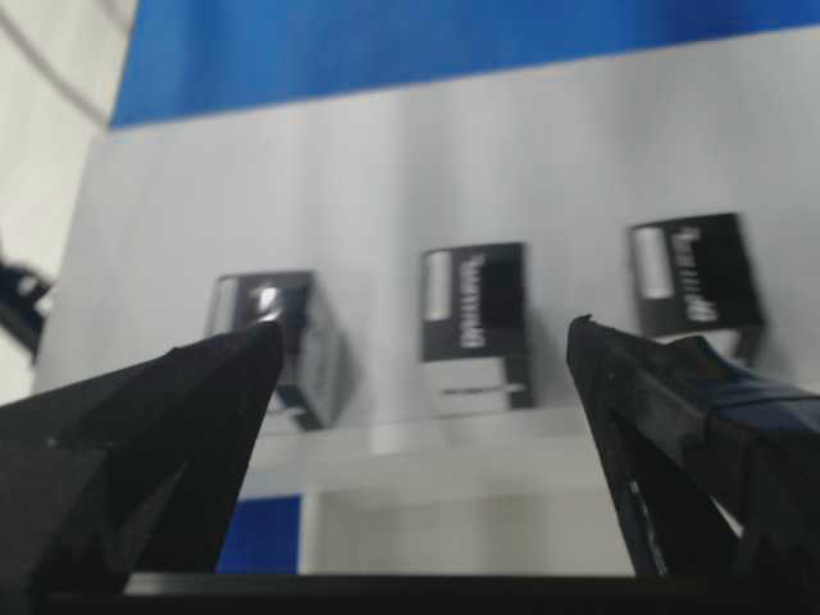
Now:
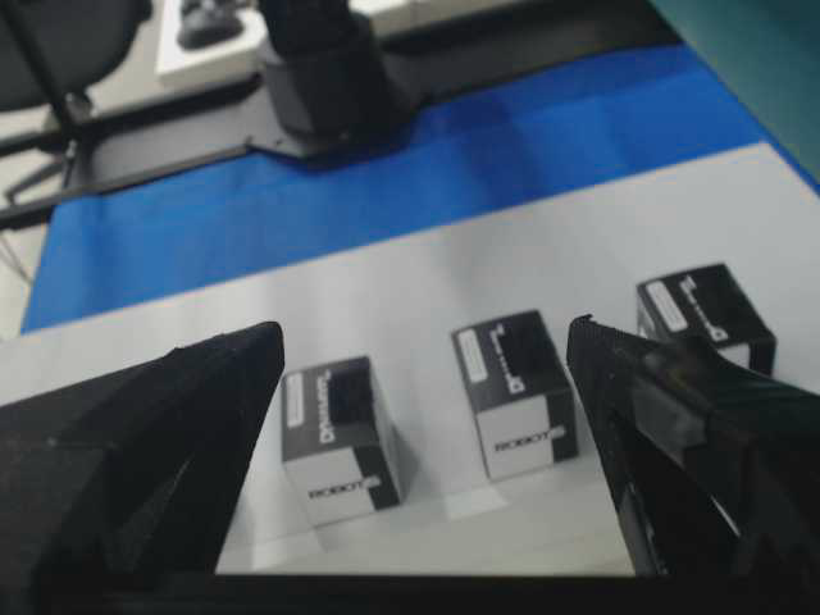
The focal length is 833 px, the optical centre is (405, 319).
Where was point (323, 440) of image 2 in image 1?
[469, 344]
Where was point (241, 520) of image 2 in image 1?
[362, 397]
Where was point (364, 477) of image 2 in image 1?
[507, 383]
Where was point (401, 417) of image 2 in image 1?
[544, 300]
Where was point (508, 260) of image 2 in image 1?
[685, 115]
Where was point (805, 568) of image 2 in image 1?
on the gripper
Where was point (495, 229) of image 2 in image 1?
[673, 70]
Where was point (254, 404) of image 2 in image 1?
on the gripper
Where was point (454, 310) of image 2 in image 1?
[615, 173]
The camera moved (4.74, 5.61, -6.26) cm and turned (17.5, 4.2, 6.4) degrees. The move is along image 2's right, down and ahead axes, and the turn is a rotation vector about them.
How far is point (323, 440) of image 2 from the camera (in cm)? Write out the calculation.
Same point in image 1: (469, 344)
Lens distortion: small
Without the rotation = (469, 344) rotated by (-17.5, -4.2, -6.4) degrees = (427, 604)
Shift in y = 604 - 440 = 164 px
Pixels from centre = 604 - 319 = 285 px
Depth = (focal length · move down - pixels from centre · move ahead) / shift = (833 · 5.61 - 285 · (-6.26)) / 164 = (4673.13 - (-1784.1)) / 164 = 6457.23 / 164 = 39.4 cm
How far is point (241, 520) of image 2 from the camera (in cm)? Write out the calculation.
Same point in image 1: (362, 397)
Lens distortion: small
Without the rotation = (362, 397) rotated by (-17.5, -4.2, -6.4) degrees = (319, 680)
Shift in y = 680 - 520 = 160 px
Pixels from centre = 680 - 319 = 361 px
Depth = (focal length · move down - pixels from centre · move ahead) / shift = (833 · 5.61 - 361 · (-6.26)) / 160 = (4673.13 - (-2259.86)) / 160 = 6932.99 / 160 = 43.3 cm
